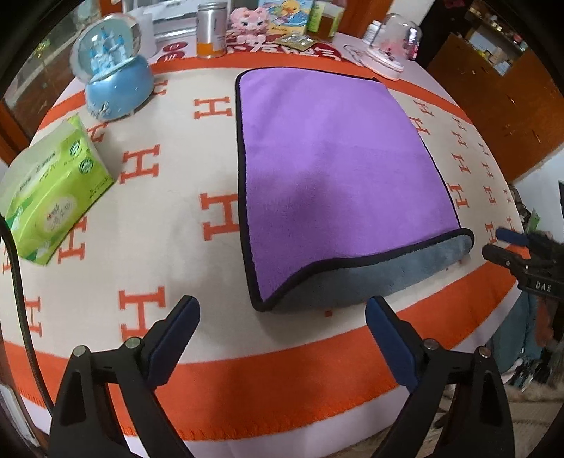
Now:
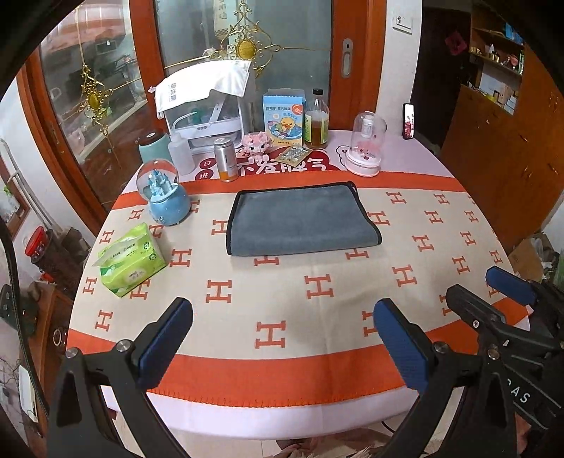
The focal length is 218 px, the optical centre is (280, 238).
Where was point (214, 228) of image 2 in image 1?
[198, 110]
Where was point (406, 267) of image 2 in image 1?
[457, 187]
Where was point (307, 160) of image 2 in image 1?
[314, 49]
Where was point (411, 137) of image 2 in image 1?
[414, 60]
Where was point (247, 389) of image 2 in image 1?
[325, 391]
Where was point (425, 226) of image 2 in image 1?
[456, 146]
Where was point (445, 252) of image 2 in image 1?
[478, 179]
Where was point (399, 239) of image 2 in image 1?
[443, 153]
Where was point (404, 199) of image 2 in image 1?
[431, 113]
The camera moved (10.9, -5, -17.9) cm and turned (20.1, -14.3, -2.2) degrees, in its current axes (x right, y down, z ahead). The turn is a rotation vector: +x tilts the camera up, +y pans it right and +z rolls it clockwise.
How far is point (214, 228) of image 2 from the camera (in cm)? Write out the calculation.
Same point in image 1: (198, 110)
Lens distortion: too large to triangulate
Depth by eye: about 45.4 cm
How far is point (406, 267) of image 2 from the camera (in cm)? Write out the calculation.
Same point in image 1: (457, 187)
Lens distortion: too large to triangulate
Depth by eye: about 37.9 cm
